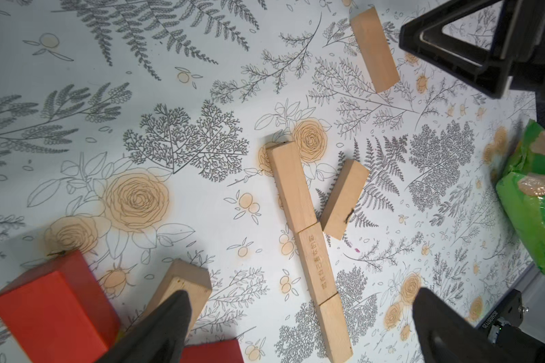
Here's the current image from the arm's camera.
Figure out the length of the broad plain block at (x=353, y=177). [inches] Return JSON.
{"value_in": 2.9}
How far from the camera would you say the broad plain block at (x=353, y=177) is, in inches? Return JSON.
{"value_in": 9.2}
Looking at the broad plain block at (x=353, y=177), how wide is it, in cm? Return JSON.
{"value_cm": 2.8}
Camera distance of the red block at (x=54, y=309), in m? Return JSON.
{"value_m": 0.127}
